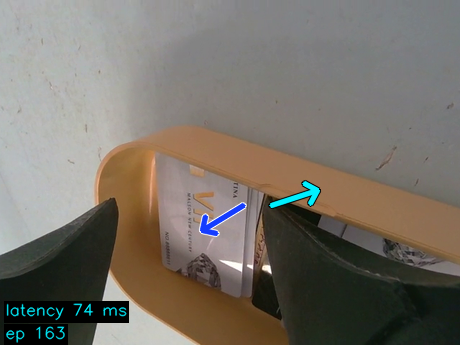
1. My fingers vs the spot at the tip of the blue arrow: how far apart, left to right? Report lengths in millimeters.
Approximately 7 millimetres to the right.
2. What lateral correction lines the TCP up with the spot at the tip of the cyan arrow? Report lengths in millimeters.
45 millimetres to the right, approximately.
